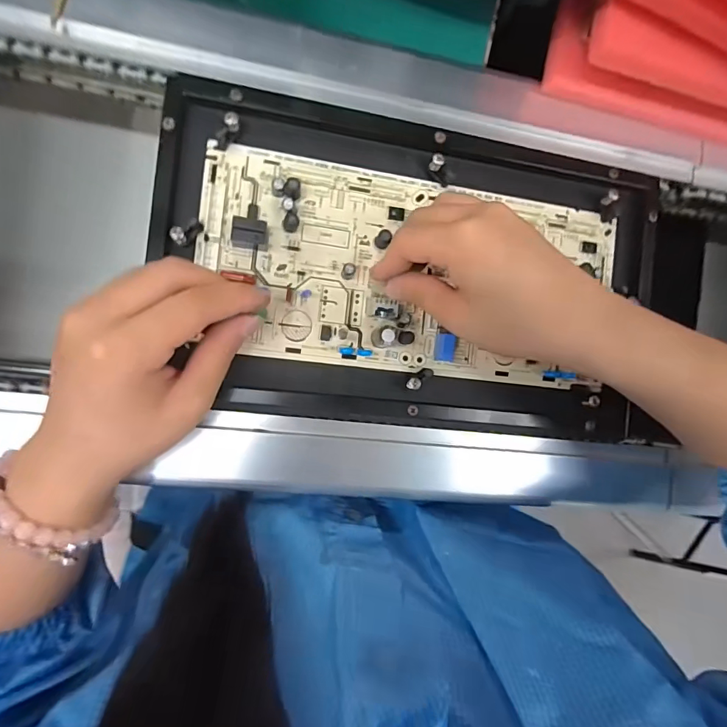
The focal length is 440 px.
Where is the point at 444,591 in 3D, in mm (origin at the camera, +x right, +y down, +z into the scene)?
(44, 122, 233)

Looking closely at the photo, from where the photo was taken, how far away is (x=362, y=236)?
0.288 meters

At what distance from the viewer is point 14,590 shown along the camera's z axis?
22.5cm

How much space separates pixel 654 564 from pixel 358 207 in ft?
3.672

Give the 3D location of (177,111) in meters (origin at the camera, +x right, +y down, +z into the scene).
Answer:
(-0.112, -0.151, 0.262)

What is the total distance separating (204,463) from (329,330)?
31.4cm

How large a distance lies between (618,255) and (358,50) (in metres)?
0.250

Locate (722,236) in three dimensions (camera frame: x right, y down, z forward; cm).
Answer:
(36.3, -12.8, 44.0)

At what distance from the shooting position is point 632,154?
1.054 feet

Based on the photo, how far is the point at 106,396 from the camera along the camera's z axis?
181 mm

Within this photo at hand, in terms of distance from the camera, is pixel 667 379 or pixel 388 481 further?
pixel 388 481

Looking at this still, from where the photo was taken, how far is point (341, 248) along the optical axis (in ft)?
0.939

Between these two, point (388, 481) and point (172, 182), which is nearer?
point (172, 182)

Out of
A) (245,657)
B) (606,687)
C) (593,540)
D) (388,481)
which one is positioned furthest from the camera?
(593,540)

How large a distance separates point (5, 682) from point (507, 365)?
33.6 centimetres

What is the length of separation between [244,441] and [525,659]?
1.335 feet

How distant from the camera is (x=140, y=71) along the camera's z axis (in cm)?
27.0

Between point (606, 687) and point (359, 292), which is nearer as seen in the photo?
point (606, 687)

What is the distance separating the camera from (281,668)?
0.197 metres

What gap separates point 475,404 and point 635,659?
168 millimetres

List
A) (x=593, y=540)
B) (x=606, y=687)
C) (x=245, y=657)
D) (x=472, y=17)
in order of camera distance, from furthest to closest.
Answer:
(x=593, y=540), (x=472, y=17), (x=245, y=657), (x=606, y=687)

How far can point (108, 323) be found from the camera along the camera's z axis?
0.175 m

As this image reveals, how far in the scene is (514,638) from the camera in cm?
20.7
